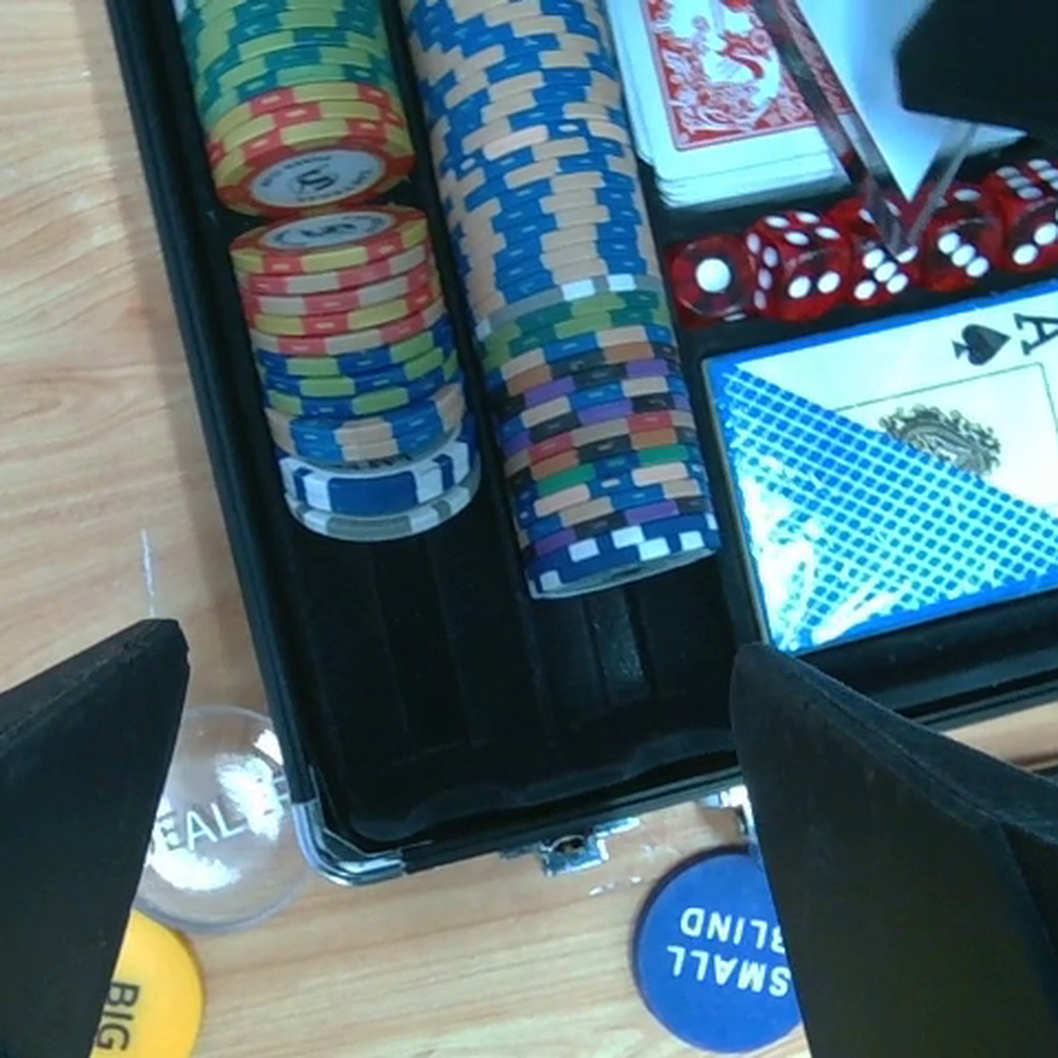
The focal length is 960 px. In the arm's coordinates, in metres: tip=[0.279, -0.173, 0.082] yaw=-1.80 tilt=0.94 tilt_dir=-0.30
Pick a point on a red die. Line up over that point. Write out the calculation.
Red die: at (796, 243)
Spot straight below the gripper: (431, 639)
Error right in the image ≈ 0.072 m
Error up in the image ≈ 0.083 m
Image right, in the arm's axes = (cos(yaw), sin(yaw)) = (cos(-1.80), sin(-1.80)) = (-0.227, -0.974)
Image up, in the arm's axes = (-sin(yaw), cos(yaw)) = (0.974, -0.227)
Move = error right × image right + error up × image up = 0.072 × (-0.227, -0.974) + 0.083 × (0.974, -0.227) = (0.064, -0.089) m
Target = tip + move = (0.279, -0.173) + (0.064, -0.089) = (0.343, -0.262) m
Distance to move = √(0.064² + (-0.089)²) = 0.110 m
Lined up before moving (within 0.02 m)? 0.110 ≥ 0.02, so no
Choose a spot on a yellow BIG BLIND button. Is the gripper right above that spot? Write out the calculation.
Yellow BIG BLIND button: at (153, 992)
Spot straight below the gripper: (431, 639)
Error right in the image ≈ -0.060 m
Error up in the image ≈ -0.080 m
Image right, in the arm's axes = (cos(yaw), sin(yaw)) = (cos(-1.80), sin(-1.80)) = (-0.227, -0.974)
Image up, in the arm's axes = (-sin(yaw), cos(yaw)) = (0.974, -0.227)
Move = error right × image right + error up × image up = -0.060 × (-0.227, -0.974) + (-0.080) × (0.974, -0.227) = (-0.064, 0.077) m
Target = tip + move = (0.279, -0.173) + (-0.064, 0.077) = (0.215, -0.096) m
Distance to move = √((-0.064)² + 0.077²) = 0.100 m
Lined up (within 0.02 m)? 0.100 ≥ 0.02, so no
